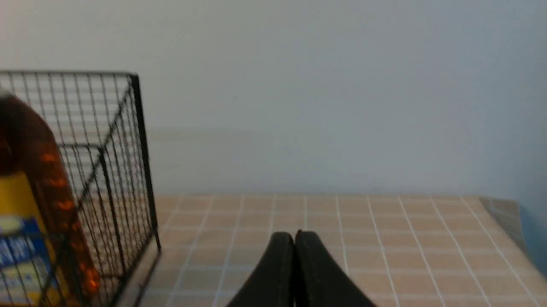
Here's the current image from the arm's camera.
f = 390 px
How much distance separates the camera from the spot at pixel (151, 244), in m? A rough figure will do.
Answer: 0.51 m.
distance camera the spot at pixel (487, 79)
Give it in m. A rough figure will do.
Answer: 0.55 m.
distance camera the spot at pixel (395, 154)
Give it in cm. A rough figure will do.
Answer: 61 cm.
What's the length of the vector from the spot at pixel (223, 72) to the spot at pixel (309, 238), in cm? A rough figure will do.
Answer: 48 cm.
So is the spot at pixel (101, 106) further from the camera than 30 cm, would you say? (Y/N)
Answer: Y.
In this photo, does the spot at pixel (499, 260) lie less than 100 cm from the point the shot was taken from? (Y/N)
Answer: Y.
